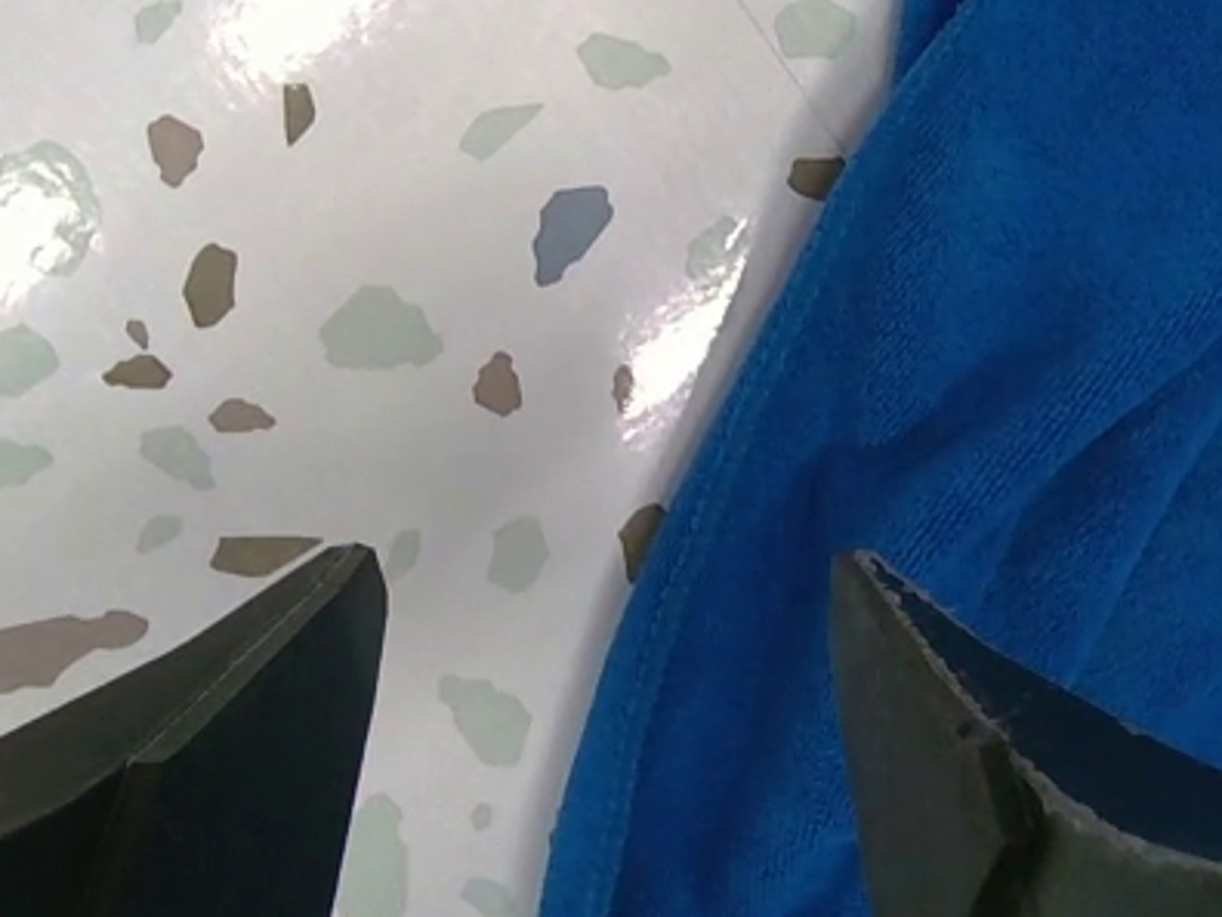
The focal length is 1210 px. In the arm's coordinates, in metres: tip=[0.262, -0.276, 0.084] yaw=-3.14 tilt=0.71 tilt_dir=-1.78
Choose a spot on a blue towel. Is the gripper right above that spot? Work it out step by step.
Blue towel: at (1214, 211)
Going straight down, the gripper lands at: (545, 450)
Gap right in the image ≈ 0.125 m
Gap up in the image ≈ 0.044 m
Image right, in the arm's axes = (cos(yaw), sin(yaw)) = (cos(-3.14), sin(-3.14)) = (-1.000, -0.002)
Image up, in the arm's axes = (-sin(yaw), cos(yaw)) = (0.002, -1.000)
Move = gap right × image right + gap up × image up = 0.125 × (-1.000, -0.002) + 0.044 × (0.002, -1.000) = (-0.125, -0.044) m
Target = tip + move = (0.262, -0.276) + (-0.125, -0.044) = (0.137, -0.320) m
Length of the move = √((-0.125)² + (-0.044)²) = 0.133 m
Lined up (within 0.02 m)? 0.133 ≥ 0.02, so no
